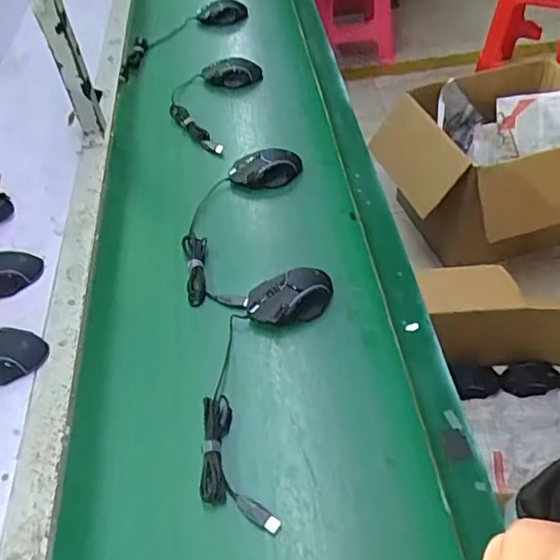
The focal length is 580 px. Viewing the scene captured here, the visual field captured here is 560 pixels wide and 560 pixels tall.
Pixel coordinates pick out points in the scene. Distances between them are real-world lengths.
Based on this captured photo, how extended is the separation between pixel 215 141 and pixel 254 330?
1.342 feet

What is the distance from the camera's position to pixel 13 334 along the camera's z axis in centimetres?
72.2

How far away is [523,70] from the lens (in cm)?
157.0

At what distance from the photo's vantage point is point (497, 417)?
1.165 metres

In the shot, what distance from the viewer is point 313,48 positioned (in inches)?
45.96

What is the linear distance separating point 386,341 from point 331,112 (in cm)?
48.3

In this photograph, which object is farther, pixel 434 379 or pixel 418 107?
pixel 418 107

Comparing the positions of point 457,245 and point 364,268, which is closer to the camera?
point 364,268

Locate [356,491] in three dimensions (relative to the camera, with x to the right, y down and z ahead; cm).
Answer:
(7.9, 21.8, 59.6)

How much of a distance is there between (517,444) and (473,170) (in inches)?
24.42

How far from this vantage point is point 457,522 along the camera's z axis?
55.9 centimetres

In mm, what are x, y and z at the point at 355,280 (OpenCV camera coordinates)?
(99, 1, 756)

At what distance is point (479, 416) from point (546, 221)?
0.571 meters

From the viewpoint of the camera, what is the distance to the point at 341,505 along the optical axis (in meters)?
0.585

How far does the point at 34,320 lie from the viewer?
777mm

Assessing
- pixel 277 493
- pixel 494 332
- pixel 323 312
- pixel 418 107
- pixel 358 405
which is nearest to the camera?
pixel 277 493

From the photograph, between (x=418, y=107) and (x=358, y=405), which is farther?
(x=418, y=107)

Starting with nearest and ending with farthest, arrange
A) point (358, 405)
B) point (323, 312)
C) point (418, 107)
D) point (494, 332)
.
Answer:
point (358, 405), point (323, 312), point (494, 332), point (418, 107)

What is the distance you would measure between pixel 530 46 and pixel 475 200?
121.9cm

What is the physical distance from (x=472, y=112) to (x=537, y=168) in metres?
0.354

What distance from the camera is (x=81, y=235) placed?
2.888ft

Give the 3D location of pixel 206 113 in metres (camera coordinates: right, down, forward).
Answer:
(-0.133, -0.301, 1.050)

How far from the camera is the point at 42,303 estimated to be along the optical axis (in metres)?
0.795
